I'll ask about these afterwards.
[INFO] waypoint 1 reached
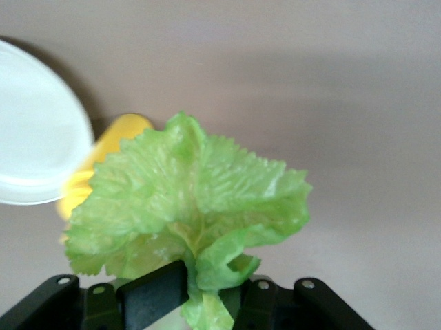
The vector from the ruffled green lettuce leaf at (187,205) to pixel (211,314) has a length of 0.050 m.
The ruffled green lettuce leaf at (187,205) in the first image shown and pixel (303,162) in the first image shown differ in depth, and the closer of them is the ruffled green lettuce leaf at (187,205) in the first image shown.
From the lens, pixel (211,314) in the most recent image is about 0.118 m away.
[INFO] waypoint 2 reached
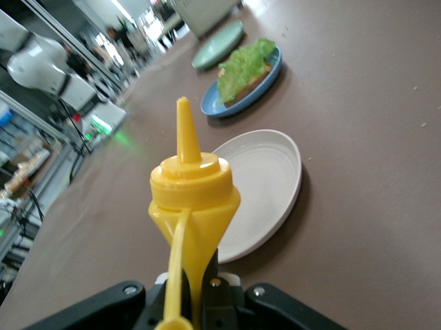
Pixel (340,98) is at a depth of 0.357 m.
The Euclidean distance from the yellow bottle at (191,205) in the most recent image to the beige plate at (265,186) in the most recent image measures 0.226 m.
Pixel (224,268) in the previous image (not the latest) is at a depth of 0.127 m.
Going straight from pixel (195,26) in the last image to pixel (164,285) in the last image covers 1.196 m.
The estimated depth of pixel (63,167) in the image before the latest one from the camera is 0.323 m.
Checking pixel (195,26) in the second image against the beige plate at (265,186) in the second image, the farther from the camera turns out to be pixel (195,26) in the second image.
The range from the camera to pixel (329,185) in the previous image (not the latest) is 0.376 m.
